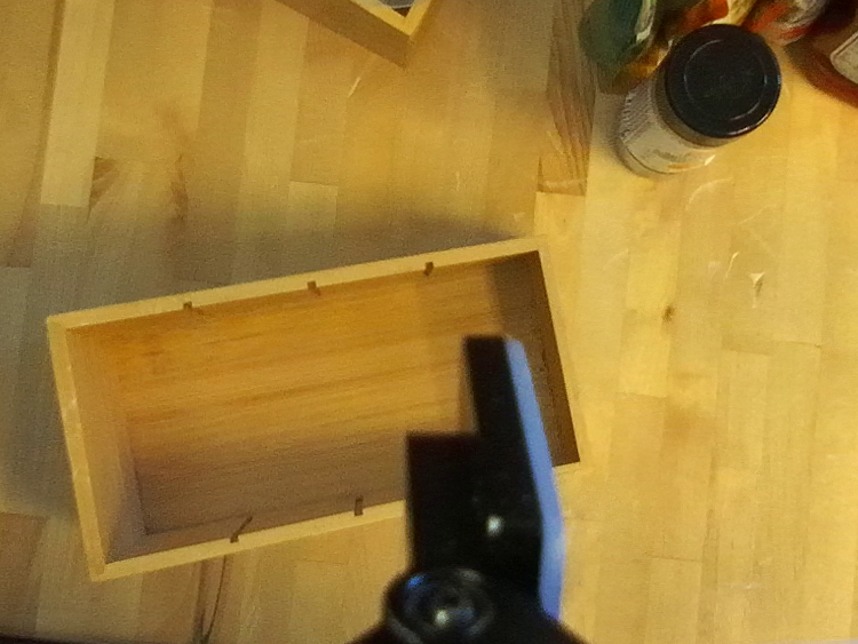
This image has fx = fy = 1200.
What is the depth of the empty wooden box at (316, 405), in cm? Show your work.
Physical size: about 26.4 cm
Endpoints: (66, 450), (560, 363)
Size in pixels = sqrt((560 - 66)^2 + (450 - 363)^2) = 502 px
Distance from the camera = focal length * physical size / size in pixels = 1200 * 26.4 / 502 = 63.1 cm
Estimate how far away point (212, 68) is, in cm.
69.2
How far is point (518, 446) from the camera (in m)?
0.121
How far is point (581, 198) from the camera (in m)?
0.686
